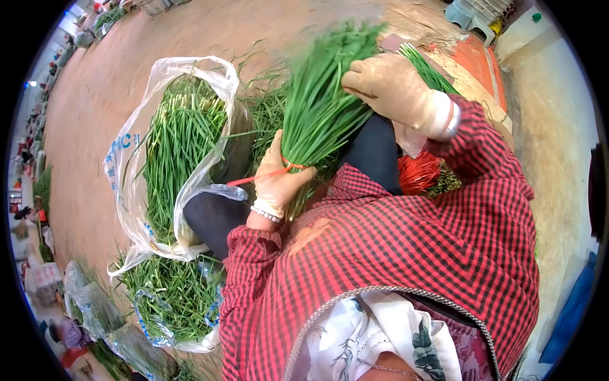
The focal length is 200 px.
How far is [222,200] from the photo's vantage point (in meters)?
0.44

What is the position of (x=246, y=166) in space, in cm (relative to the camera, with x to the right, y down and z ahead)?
(-22.5, -10.0, 69.3)

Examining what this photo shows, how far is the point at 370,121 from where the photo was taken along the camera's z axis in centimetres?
37.0

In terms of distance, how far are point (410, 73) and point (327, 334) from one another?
30.5 centimetres

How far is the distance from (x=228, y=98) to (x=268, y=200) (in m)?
0.26

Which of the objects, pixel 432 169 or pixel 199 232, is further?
pixel 432 169

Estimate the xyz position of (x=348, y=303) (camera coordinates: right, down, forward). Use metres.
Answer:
(0.046, 0.120, 0.185)

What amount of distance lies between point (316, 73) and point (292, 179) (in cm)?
19.7

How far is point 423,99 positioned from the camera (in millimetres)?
181

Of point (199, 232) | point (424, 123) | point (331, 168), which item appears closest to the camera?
point (424, 123)

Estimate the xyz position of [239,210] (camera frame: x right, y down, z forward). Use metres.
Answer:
(-0.174, 0.044, 0.481)

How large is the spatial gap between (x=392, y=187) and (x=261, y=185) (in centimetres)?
27.9

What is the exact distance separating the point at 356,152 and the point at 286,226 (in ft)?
0.74

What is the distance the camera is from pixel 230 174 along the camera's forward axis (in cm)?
57.7

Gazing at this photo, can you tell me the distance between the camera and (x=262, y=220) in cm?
33.0

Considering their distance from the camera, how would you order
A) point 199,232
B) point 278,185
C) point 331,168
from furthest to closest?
1. point 331,168
2. point 199,232
3. point 278,185

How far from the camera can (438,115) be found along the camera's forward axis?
0.18 meters

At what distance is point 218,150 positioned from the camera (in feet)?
1.38

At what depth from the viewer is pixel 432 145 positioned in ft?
0.73

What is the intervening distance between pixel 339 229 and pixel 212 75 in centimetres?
45.6

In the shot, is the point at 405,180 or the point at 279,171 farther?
the point at 405,180

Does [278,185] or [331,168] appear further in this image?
[331,168]

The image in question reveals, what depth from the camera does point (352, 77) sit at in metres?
0.20
